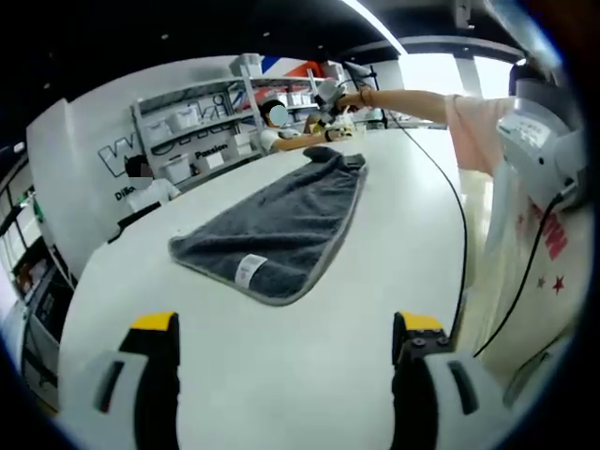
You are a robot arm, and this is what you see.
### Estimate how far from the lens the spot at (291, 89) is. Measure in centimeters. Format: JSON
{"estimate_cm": 357.7}

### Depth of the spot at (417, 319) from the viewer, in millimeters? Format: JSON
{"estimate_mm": 84}

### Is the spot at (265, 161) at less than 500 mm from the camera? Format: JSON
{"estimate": false}

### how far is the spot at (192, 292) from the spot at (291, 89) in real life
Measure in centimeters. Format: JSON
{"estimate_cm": 450.8}

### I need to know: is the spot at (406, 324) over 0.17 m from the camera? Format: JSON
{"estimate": false}

